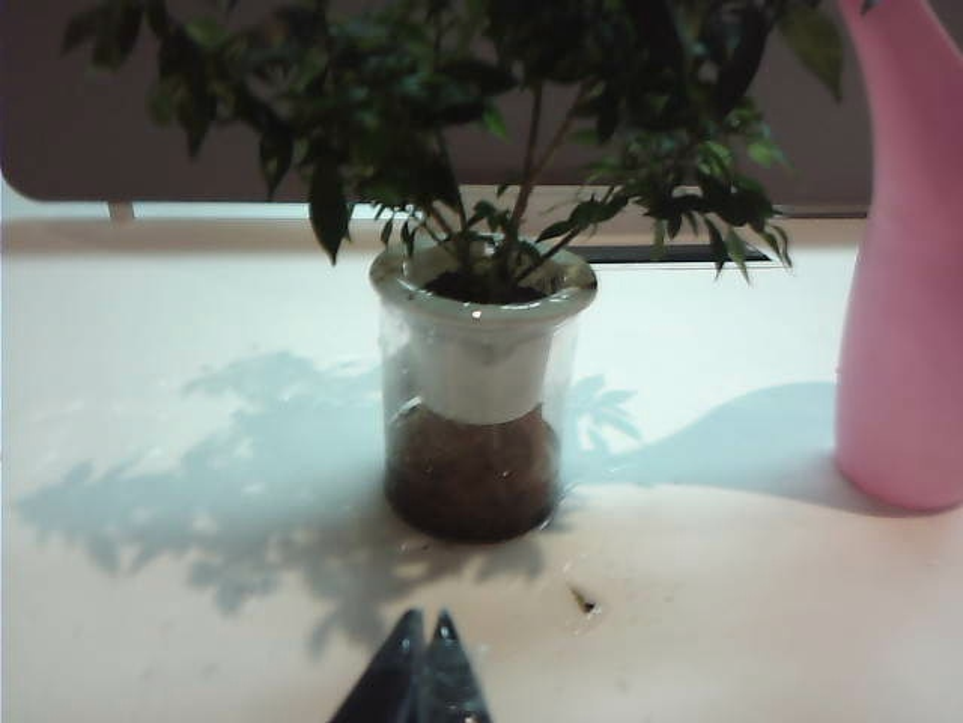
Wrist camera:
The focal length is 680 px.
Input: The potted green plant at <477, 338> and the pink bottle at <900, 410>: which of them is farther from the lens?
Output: pink bottle
